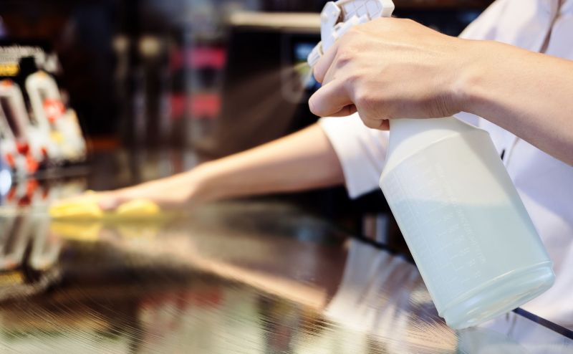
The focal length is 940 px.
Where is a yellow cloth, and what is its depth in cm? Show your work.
Position in the image: (97, 213)
Opposite edges: (49, 208), (160, 208)
Size in pixels = 160 - 49 = 111 px
Actual size ≈ 15.4 cm
Distance from the camera = focal length × actual size / size in pixels = 940 × 15.4 / 111 = 130.4 cm
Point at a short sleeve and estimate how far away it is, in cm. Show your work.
Position in the image: (357, 152)
Opposite edges: (342, 117), (372, 190)
Size in pixels = √((372 - 342)² + (190 - 117)²) = 79 px
Actual size ≈ 9.9 cm
Distance from the camera = focal length × actual size / size in pixels = 940 × 9.9 / 79 = 117.8 cm
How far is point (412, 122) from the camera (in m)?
0.824
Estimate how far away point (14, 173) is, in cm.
171.6
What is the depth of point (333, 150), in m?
1.221
